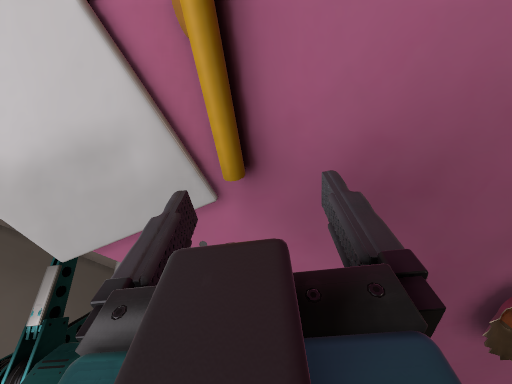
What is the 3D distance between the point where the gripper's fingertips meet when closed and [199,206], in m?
0.080

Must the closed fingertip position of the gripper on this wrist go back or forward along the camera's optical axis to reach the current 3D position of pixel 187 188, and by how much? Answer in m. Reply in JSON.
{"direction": "forward", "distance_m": 0.045}

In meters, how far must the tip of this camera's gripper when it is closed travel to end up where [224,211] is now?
0.078

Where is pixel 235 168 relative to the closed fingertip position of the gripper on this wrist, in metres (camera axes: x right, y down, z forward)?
(-0.017, -0.023, 0.020)

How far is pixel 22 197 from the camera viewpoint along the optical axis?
0.210 meters

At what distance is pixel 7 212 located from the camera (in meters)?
0.220

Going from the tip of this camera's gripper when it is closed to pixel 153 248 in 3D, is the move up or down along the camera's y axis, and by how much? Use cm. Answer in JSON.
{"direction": "down", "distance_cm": 2.4}

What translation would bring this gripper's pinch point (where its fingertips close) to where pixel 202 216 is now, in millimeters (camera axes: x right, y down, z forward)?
(-57, 22, 73)

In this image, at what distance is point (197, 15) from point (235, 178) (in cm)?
10.9

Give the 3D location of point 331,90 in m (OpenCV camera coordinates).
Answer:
(0.058, -0.078, 0.165)

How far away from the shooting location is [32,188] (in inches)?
8.06

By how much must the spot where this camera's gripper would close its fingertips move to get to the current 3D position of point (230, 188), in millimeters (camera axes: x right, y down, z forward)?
(-25, -7, 54)

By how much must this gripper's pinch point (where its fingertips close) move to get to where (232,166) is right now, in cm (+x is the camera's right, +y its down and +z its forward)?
(-1.9, -2.5, 1.9)

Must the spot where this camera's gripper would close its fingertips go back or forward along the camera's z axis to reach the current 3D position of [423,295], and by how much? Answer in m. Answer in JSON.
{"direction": "back", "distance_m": 0.090}

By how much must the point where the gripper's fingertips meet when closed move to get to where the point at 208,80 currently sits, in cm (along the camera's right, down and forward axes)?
(-3.1, -7.8, -1.5)

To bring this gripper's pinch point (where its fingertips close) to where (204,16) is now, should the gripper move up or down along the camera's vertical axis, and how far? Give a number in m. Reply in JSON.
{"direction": "up", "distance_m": 0.106}

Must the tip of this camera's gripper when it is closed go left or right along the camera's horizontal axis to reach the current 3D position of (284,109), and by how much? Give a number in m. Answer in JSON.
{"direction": "right", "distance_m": 0.023}

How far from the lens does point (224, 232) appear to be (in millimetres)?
243
